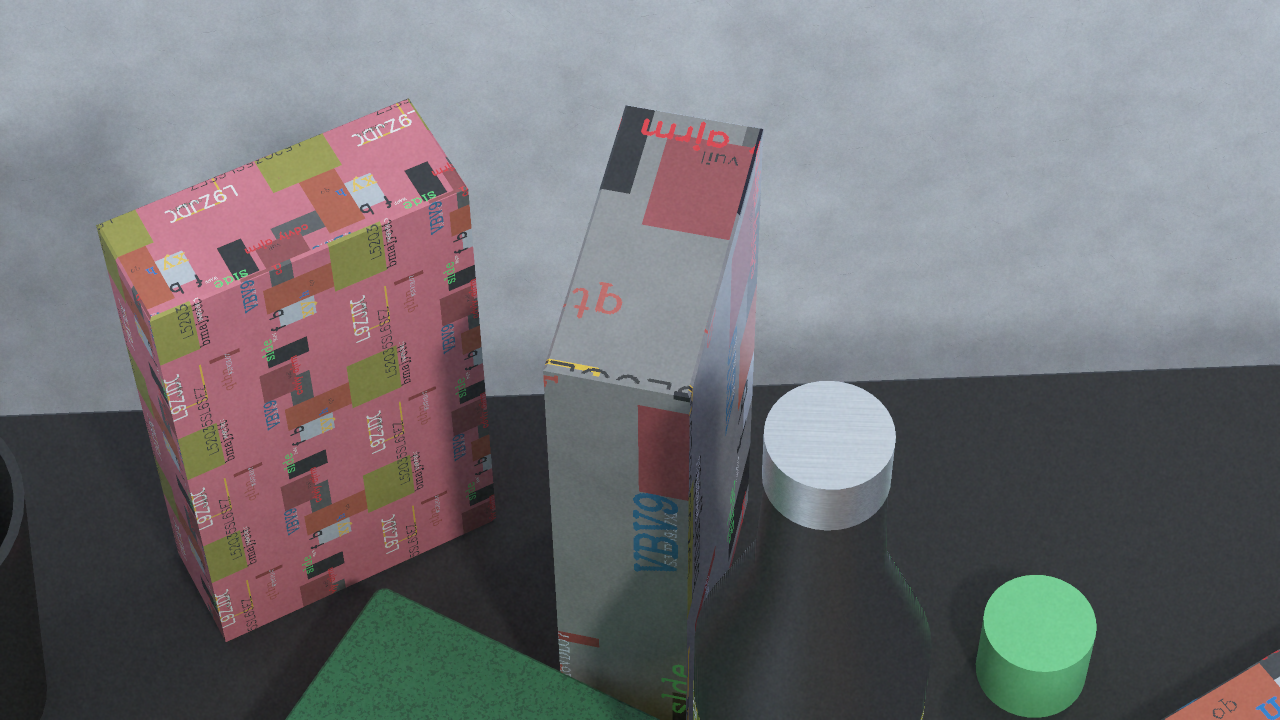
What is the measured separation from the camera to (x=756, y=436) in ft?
3.12

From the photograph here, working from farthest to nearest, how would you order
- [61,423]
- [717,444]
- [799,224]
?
1. [799,224]
2. [61,423]
3. [717,444]

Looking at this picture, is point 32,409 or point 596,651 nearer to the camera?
point 596,651

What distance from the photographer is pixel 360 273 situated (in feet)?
2.63

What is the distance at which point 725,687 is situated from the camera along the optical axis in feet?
2.40

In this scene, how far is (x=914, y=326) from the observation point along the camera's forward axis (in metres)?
1.48

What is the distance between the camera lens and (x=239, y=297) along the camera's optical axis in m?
0.78

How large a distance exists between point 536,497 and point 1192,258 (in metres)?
0.60

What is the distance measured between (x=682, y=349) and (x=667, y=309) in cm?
1.3

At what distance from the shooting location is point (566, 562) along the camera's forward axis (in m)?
0.81

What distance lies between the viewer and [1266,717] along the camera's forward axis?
2.829 ft

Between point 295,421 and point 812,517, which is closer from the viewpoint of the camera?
point 812,517

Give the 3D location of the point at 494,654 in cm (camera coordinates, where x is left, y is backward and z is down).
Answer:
(4.3, -86.1, 8.6)

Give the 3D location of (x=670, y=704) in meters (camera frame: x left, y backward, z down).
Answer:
(-0.009, -0.865, 0.101)

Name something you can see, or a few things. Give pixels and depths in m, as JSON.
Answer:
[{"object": "cylinder", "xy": [1035, 645], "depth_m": 0.872}]

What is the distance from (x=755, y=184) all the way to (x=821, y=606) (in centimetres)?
14.0

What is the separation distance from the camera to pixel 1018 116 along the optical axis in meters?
1.35

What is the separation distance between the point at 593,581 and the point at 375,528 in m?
0.11
